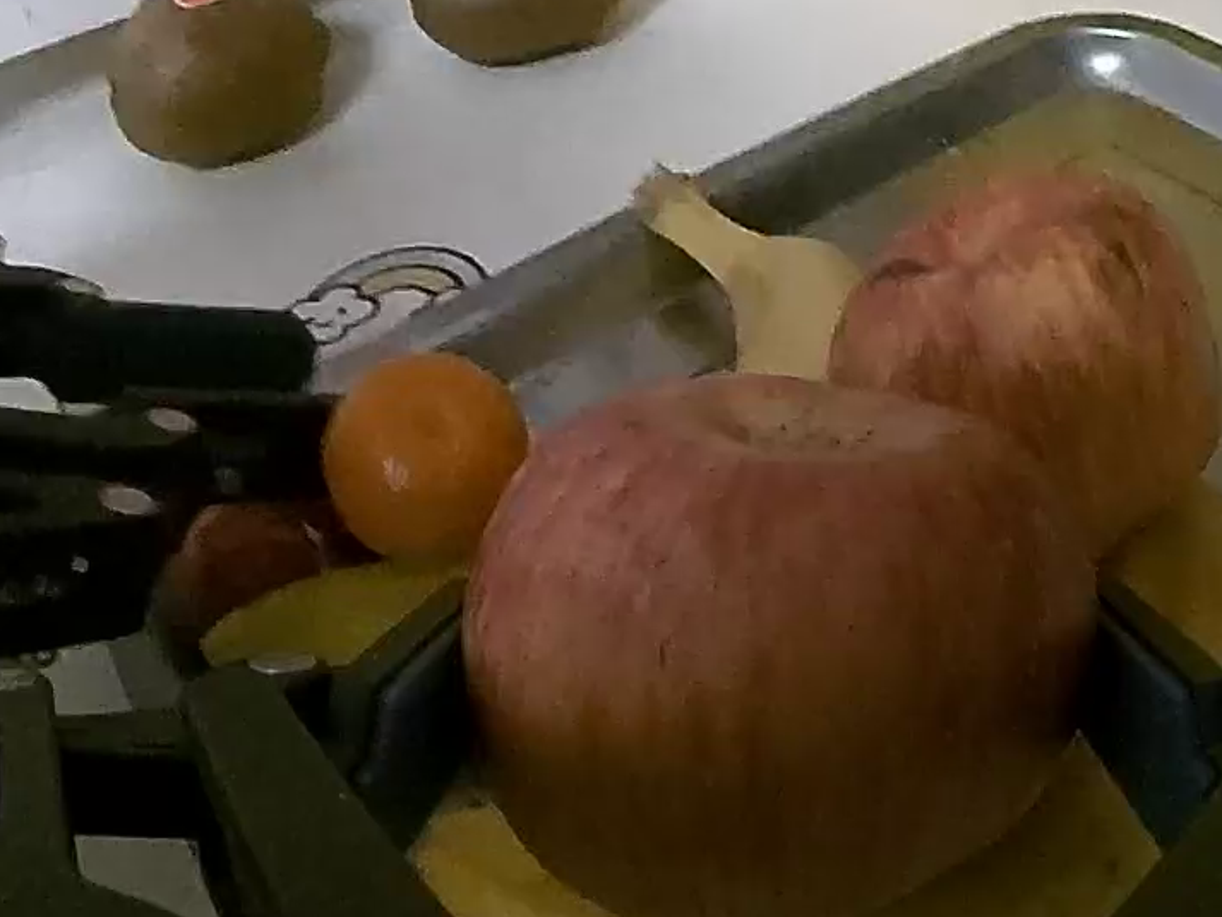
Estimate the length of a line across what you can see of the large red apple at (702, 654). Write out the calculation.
True size ~ 5.7 cm
Endpoints: (465, 654), (1084, 654)
Apparent size = 1084 - 465 = 619 px
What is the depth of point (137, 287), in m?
0.307
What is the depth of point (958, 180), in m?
0.314
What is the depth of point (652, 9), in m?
0.397
